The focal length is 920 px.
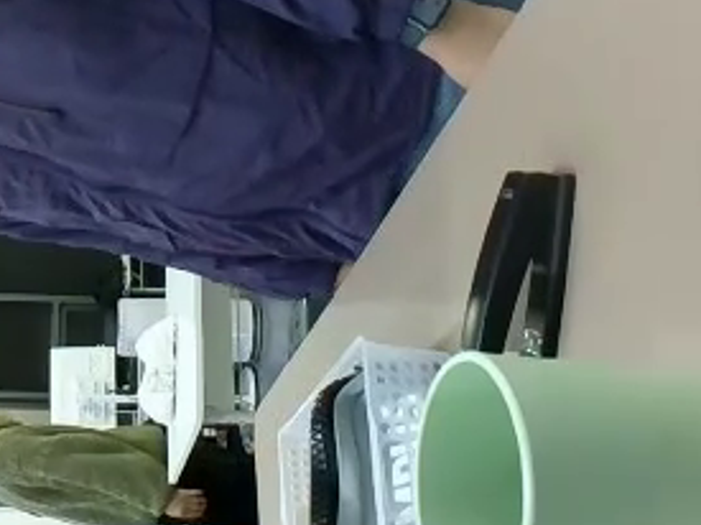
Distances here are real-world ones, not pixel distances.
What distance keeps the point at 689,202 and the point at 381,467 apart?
334mm

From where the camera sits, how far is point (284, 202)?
2.807 ft

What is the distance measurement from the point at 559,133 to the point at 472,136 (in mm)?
132

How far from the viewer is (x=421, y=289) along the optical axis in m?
0.765

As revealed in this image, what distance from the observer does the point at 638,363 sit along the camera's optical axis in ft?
1.509

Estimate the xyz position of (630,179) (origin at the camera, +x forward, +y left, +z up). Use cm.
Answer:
(47.8, -15.1, 4.6)

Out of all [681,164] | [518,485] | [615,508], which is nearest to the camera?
[615,508]

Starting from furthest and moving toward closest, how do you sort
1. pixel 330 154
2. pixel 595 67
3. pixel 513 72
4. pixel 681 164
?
1. pixel 330 154
2. pixel 513 72
3. pixel 595 67
4. pixel 681 164

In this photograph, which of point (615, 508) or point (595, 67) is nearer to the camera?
point (615, 508)

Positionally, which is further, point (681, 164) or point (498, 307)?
point (498, 307)

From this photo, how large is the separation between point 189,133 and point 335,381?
249 millimetres

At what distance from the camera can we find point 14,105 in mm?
748

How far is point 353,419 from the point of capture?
0.693 metres

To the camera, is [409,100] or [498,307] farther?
[409,100]

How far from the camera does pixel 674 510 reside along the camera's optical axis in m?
0.264

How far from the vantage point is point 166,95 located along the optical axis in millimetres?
755

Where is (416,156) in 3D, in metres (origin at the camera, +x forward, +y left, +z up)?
(0.855, -0.062, 0.099)

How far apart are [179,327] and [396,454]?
149.6 centimetres

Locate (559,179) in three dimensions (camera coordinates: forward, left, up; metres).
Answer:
(0.522, -0.121, 0.049)

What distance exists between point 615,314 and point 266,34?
418 millimetres

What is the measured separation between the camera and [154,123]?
768mm

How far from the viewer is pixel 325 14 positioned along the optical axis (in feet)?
2.285

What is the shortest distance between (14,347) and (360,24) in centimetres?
493.2
